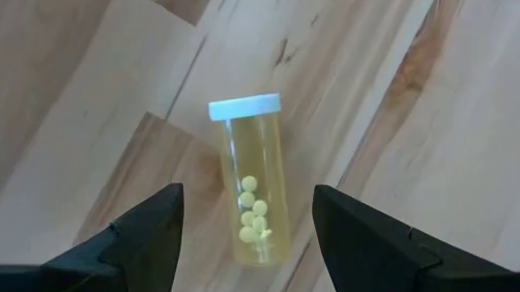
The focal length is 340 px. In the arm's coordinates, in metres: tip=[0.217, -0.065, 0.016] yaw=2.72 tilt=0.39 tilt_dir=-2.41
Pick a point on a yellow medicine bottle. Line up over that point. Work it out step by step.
Yellow medicine bottle: pixel (255, 186)
Where the gripper would land: (237, 189)
Offset right in the image ≈ 0.007 m
Offset up in the image ≈ 0.001 m
Image right, in the arm's axes = (cos(yaw), sin(yaw)) = (cos(2.72), sin(2.72)) = (-0.912, 0.409)
Image up, in the arm's axes = (-sin(yaw), cos(yaw)) = (-0.409, -0.912)
Move = offset right * image right + offset up * image up = 0.007 * (-0.912, 0.409) + 0.001 * (-0.409, -0.912) = (-0.007, 0.002) m
Target = tip + move = (0.217, -0.065) + (-0.007, 0.002) = (0.210, -0.063) m
Length of the move = sqrt((-0.007)^2 + 0.002^2) = 0.007 m
Lined up to begin with (within 0.02 m)? 0.007 < 0.02, so yes
